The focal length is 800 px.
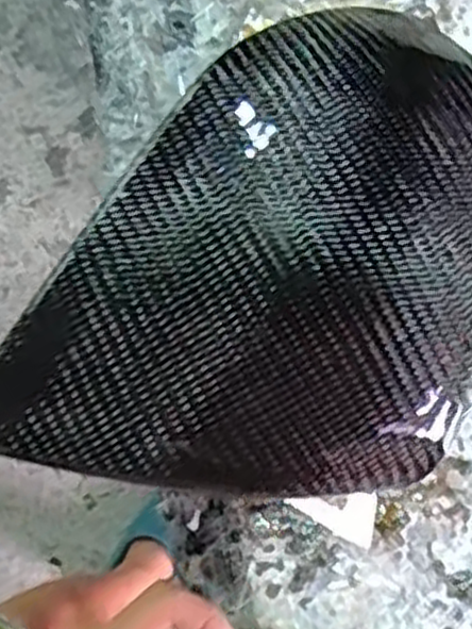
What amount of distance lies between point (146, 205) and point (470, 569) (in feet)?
1.09

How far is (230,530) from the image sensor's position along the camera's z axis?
1.717 ft

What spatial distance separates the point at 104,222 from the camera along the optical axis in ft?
0.97

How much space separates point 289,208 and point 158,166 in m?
0.05

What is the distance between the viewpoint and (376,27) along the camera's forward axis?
0.32m

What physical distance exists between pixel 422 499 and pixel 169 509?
6.27 inches

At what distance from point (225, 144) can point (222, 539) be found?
0.30 metres

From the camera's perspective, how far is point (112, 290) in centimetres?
30.3

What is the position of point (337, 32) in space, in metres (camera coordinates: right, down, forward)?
(0.042, -0.117, 0.319)

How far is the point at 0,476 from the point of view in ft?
4.24

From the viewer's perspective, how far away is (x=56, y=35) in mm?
1267

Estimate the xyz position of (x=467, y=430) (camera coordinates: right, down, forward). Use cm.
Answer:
(14.6, 7.1, 51.3)

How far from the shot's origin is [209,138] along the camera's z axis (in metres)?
0.30

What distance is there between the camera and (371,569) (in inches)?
20.18

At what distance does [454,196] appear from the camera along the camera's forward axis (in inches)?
12.37

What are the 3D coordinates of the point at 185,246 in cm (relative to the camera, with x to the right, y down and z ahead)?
(-1.9, -2.7, 30.7)
